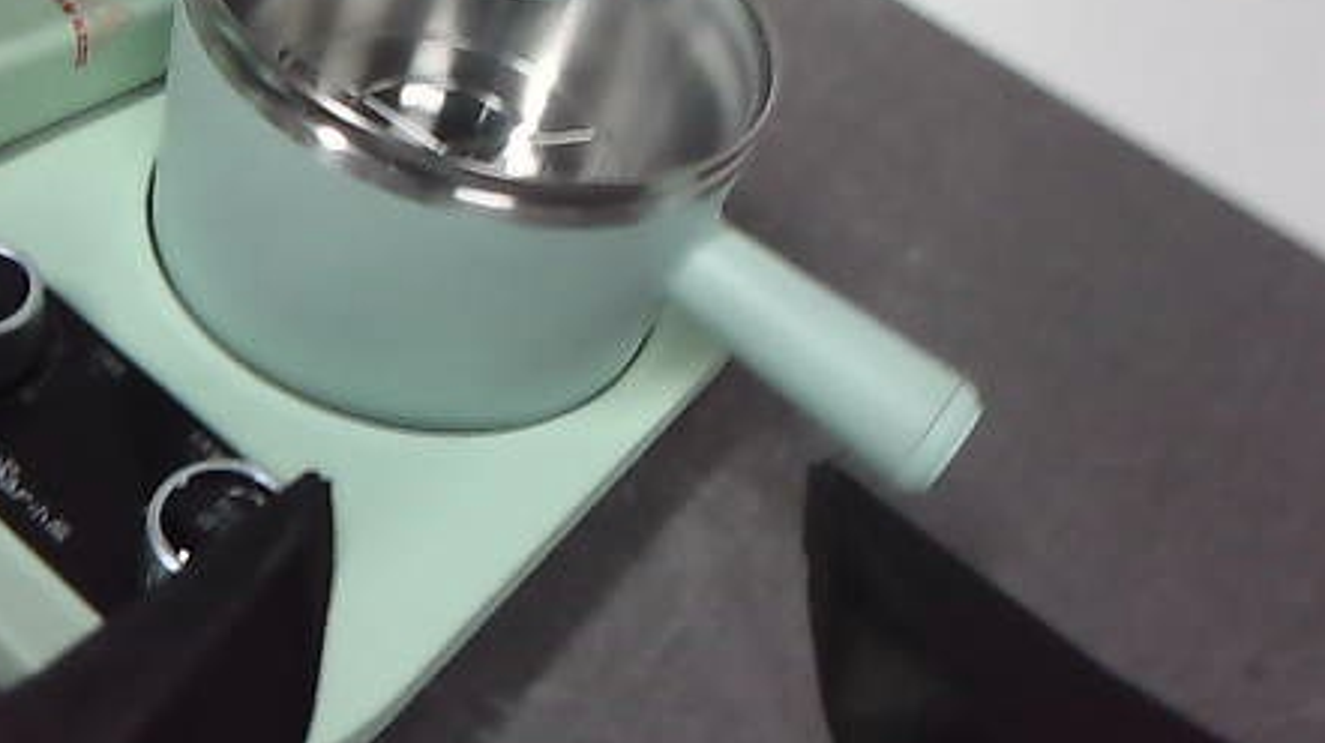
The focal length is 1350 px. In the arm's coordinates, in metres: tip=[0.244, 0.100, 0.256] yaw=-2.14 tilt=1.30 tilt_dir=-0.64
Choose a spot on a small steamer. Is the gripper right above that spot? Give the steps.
Small steamer: pixel (394, 274)
Where the gripper would land: below the image
Error right in the image ≈ -0.011 m
Error up in the image ≈ 0.160 m
Image right, in the arm's axes = (cos(yaw), sin(yaw)) = (cos(-2.14), sin(-2.14)) = (-0.539, -0.842)
Image up, in the arm's axes = (-sin(yaw), cos(yaw)) = (0.842, -0.539)
Move = error right · image right + error up · image up = -0.011 · (-0.539, -0.842) + 0.160 · (0.842, -0.539) = (0.141, -0.077) m
Goal = tip + move = (0.244, 0.100) + (0.141, -0.077) = (0.385, 0.023) m
Length of the move = √(0.141² + (-0.077)²) = 0.161 m
Lined up (within 0.02 m)? 0.161 ≥ 0.02, so no
